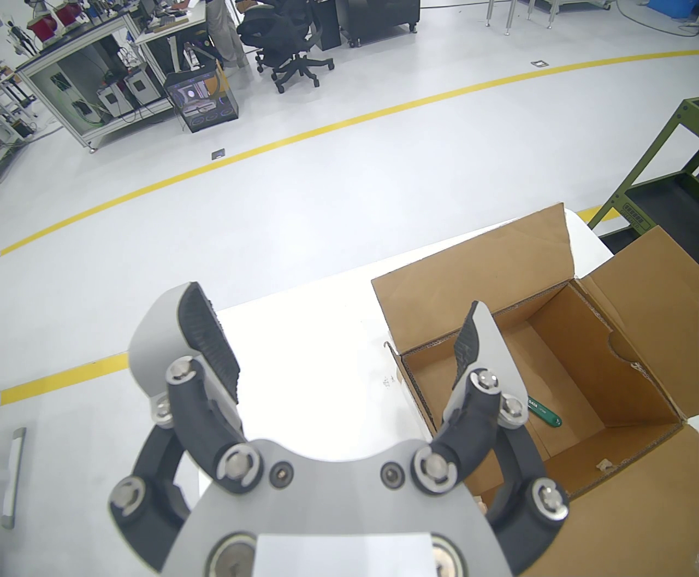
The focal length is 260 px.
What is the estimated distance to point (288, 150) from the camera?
199.8cm

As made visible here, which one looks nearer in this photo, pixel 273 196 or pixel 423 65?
pixel 273 196

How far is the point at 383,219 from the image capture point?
5.029 ft

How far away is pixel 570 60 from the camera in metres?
2.169

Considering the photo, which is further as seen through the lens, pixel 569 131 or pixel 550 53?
pixel 550 53

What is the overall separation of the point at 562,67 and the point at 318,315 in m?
3.296

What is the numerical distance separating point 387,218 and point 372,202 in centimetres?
16.5

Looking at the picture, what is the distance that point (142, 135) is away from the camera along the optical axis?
8.183ft

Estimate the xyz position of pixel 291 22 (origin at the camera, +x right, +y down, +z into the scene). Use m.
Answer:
(-0.404, -2.227, 2.007)

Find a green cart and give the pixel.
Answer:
[671,207]

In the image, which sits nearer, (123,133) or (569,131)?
(569,131)

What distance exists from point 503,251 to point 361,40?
146.39 inches

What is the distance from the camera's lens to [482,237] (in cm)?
37.3

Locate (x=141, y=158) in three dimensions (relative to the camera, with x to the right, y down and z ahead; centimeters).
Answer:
(-182.8, -122.2, 228.0)

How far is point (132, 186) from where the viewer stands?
6.862 ft

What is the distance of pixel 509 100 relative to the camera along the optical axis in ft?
6.383

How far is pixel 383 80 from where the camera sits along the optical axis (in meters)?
2.346

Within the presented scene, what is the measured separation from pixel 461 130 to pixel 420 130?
28.6 centimetres
